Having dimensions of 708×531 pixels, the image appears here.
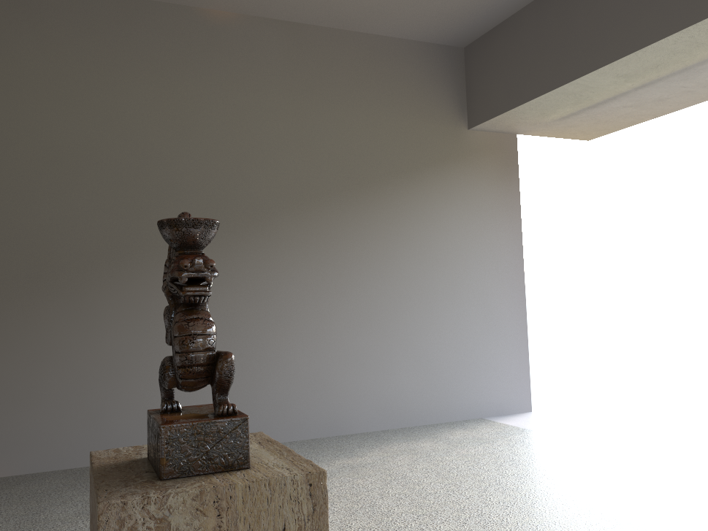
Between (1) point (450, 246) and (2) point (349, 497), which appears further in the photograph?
(1) point (450, 246)

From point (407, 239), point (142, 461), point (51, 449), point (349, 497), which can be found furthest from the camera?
point (407, 239)

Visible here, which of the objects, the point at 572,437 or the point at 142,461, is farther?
the point at 572,437

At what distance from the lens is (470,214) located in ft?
17.1

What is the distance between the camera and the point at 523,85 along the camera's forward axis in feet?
15.1

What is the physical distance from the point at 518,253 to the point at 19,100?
150 inches

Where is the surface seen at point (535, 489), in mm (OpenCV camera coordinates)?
(880, 1085, 3142)

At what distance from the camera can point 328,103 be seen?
15.7 feet

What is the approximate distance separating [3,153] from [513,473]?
137 inches

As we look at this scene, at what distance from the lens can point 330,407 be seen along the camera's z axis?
182 inches

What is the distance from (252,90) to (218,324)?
65.1 inches

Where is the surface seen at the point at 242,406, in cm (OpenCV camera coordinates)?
(-75, 95, 436)

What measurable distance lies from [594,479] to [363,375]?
1874 millimetres

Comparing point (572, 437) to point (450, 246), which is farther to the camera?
point (450, 246)

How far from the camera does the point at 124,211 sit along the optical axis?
415 centimetres

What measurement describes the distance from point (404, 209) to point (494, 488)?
2360mm

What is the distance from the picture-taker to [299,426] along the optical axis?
4513 millimetres

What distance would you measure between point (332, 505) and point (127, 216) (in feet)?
7.47

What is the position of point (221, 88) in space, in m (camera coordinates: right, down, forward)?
(-0.91, -1.23, 4.46)

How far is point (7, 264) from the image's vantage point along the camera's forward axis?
386 cm

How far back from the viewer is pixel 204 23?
444 centimetres

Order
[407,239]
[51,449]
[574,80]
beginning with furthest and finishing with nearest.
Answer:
[407,239], [574,80], [51,449]

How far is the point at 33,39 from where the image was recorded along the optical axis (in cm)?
401
